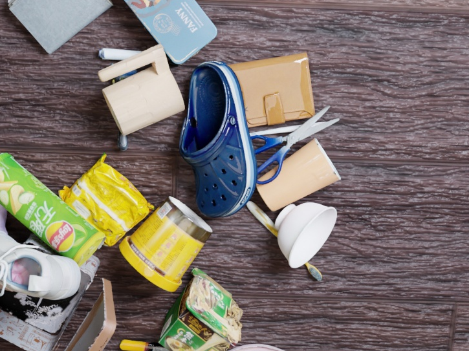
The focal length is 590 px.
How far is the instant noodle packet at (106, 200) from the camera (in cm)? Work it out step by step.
Edge pixels: (82, 174), (132, 228)
Physical size across the line of sight ≈ 12.1 cm
Size in the image = √((132 − 82)² + (228 − 174)²) = 74 px
Depth = focal length × physical size ÷ size in the image = 590 × 12.1 ÷ 74 = 96.5 cm
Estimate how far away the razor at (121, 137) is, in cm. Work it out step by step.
Edge pixels: (129, 71), (120, 151)
Physical size across the line of sight ≈ 12.9 cm
Size in the image = √((129 − 120)² + (151 − 71)²) = 81 px
Depth = focal length × physical size ÷ size in the image = 590 × 12.9 ÷ 81 = 94.0 cm
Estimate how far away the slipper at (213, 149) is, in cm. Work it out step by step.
Edge pixels: (198, 65), (230, 215)
Physical size across the line of sight ≈ 23.9 cm
Size in the image = √((230 − 198)² + (215 − 65)²) = 153 px
Depth = focal length × physical size ÷ size in the image = 590 × 23.9 ÷ 153 = 92.2 cm
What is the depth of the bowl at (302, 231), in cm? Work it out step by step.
Edge pixels: (303, 203), (303, 265)
Physical size across the line of sight ≈ 10.3 cm
Size in the image = 265 − 203 = 62 px
Depth = focal length × physical size ÷ size in the image = 590 × 10.3 ÷ 62 = 98.0 cm
